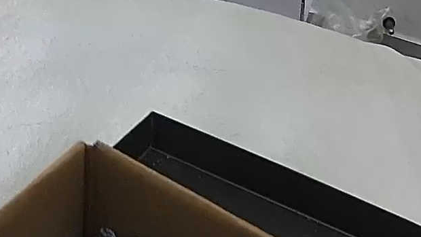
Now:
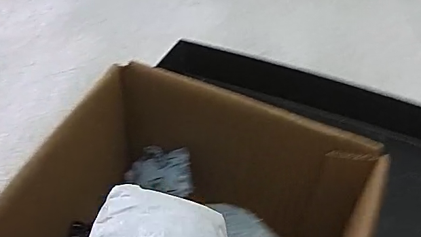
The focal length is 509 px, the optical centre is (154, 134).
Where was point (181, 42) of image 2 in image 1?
[153, 114]
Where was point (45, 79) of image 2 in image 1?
[8, 131]
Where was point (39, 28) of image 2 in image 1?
[10, 72]
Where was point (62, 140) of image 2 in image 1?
[12, 222]
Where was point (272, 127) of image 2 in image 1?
out of view
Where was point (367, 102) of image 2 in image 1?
[337, 204]
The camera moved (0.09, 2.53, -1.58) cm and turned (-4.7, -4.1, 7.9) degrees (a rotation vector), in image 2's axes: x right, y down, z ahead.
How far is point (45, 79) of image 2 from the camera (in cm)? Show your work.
Match in image 1: (8, 131)
Lens distortion: too large to triangulate
Depth: about 42.8 cm
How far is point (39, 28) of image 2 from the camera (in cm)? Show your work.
Match in image 1: (10, 72)
Lens distortion: too large to triangulate
Depth: about 48.8 cm
